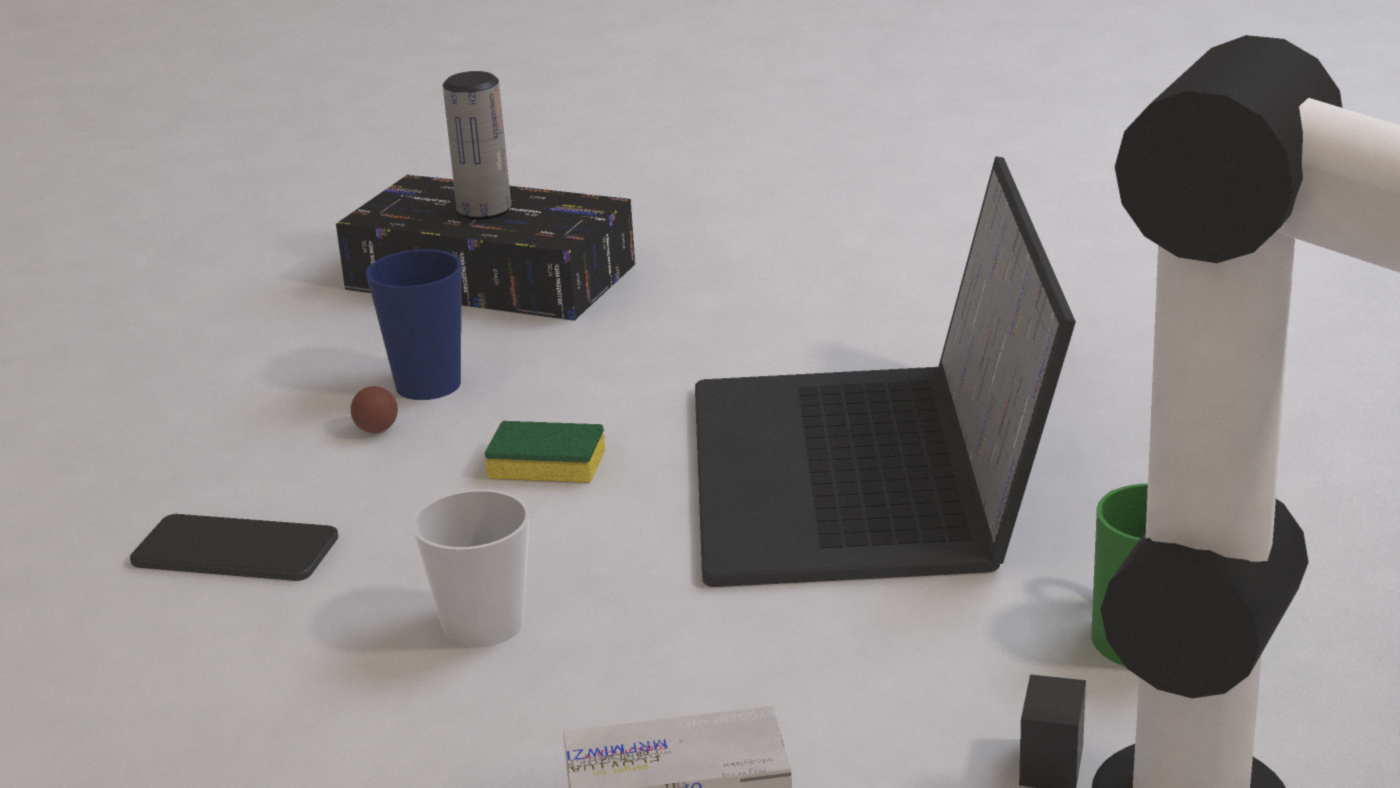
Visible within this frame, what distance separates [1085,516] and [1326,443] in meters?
0.230

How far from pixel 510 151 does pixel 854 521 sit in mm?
945

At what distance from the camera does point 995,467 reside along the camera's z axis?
1.505m

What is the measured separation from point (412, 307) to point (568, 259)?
0.667 ft

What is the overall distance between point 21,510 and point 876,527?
2.254 feet

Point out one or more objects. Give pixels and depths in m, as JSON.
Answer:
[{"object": "ball", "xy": [374, 409], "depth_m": 1.699}, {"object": "can", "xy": [477, 144], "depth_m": 1.915}]

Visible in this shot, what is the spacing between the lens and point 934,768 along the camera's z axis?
1.278 meters

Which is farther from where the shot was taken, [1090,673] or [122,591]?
[122,591]

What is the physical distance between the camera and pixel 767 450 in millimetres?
1636

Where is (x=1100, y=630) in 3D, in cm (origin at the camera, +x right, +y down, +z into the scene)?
(27.1, 16.0, 137.4)

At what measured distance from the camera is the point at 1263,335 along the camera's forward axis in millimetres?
1025

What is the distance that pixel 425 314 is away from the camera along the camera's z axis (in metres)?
1.729

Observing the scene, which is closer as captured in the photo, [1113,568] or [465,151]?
[1113,568]

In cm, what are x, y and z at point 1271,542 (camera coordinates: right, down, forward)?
(31.0, 8.1, 110.3)

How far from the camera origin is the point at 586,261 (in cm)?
191.1

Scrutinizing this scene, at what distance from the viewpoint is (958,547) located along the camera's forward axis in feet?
4.885

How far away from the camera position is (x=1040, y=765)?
1247 millimetres

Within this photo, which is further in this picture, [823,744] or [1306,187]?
[823,744]
